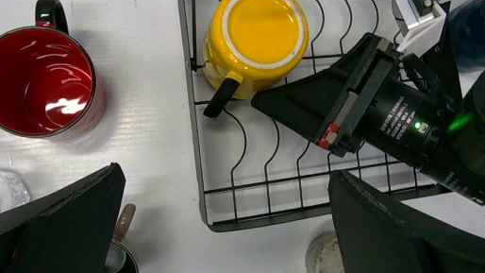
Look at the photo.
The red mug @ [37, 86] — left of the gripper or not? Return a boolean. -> True
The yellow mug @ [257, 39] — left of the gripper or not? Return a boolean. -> False
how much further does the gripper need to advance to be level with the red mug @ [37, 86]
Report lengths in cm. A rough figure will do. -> Roughly 18 cm.
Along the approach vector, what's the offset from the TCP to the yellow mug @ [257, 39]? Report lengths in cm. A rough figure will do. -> Roughly 18 cm.
